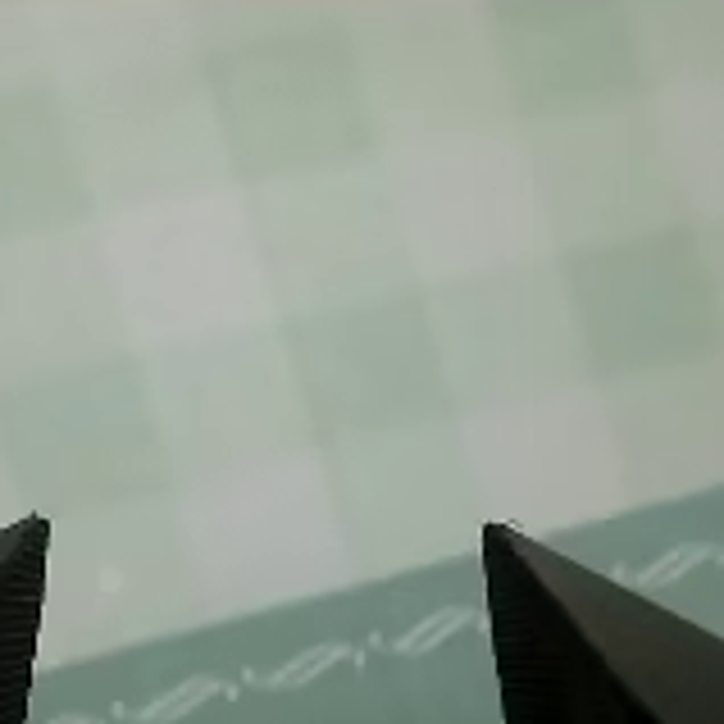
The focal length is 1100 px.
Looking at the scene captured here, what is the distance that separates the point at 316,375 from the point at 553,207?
7.6cm

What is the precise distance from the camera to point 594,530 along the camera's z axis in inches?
11.71

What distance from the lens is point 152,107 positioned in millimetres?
271

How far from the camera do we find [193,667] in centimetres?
27.8

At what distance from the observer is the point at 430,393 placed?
287mm

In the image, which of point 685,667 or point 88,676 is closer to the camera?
point 685,667

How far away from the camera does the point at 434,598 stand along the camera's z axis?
11.39 inches

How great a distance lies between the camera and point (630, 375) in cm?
29.8

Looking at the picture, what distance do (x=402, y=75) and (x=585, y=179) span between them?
0.181ft

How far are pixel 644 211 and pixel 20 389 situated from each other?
0.168 meters

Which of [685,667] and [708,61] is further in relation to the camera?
[708,61]

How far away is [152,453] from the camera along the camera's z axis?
273 millimetres

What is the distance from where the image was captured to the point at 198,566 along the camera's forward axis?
27.7 cm

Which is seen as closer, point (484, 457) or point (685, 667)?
point (685, 667)

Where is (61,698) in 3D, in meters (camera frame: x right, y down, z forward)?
(-0.076, 0.086, 0.271)

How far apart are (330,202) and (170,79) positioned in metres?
0.050

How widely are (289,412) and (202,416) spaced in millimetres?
22

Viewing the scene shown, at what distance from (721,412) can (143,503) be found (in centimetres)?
15.7

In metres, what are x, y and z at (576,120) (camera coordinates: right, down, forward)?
(0.055, -0.063, 0.292)

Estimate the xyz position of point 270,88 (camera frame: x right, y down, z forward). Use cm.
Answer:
(-2.3, -6.9, 27.7)

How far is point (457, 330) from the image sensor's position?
0.944 feet
